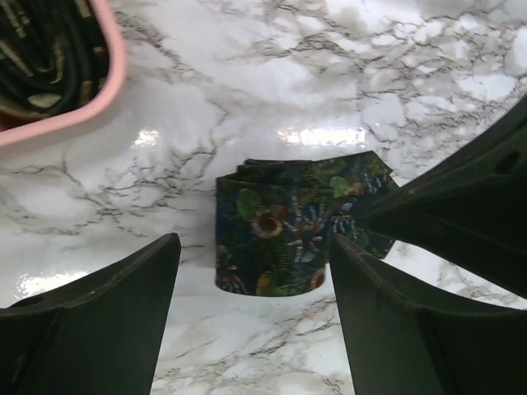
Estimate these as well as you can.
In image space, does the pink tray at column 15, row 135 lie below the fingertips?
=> No.
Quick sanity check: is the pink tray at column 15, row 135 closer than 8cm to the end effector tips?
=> No.
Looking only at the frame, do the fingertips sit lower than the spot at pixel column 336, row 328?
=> No.
